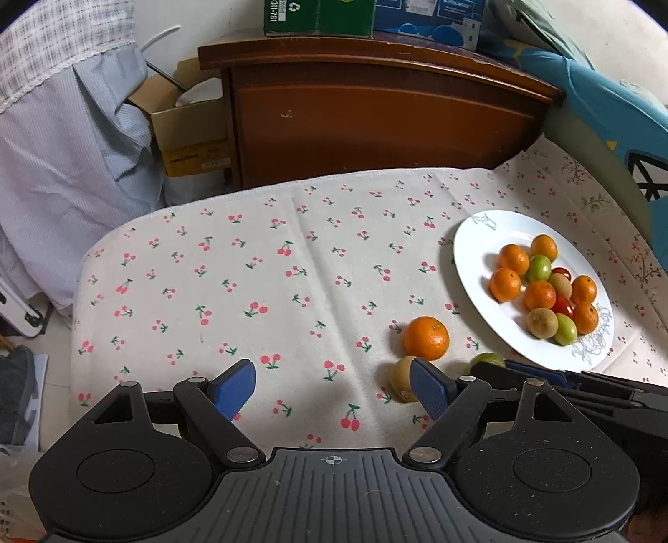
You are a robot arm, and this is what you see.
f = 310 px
1. What's the depth of the green fruit near (486, 359) in this frame (centimetres)? Round it.
Approx. 18 centimeters
2. I need to know which of the white plate near (471, 267) and the dark wooden cabinet near (375, 104) is farther from the camera.
The dark wooden cabinet
3. Estimate how far from the lens the spot at pixel (297, 255) is. [centimetres] Round it.
Approx. 27 centimeters
4. closer one? the spot at pixel (446, 236) / the spot at pixel (554, 319)
The spot at pixel (554, 319)
5. Depth estimate for the spot at pixel (580, 344), please. [centimetres] Round it.
Approx. 22 centimeters
6. The spot at pixel (342, 480) closer than the spot at pixel (216, 221)?
Yep
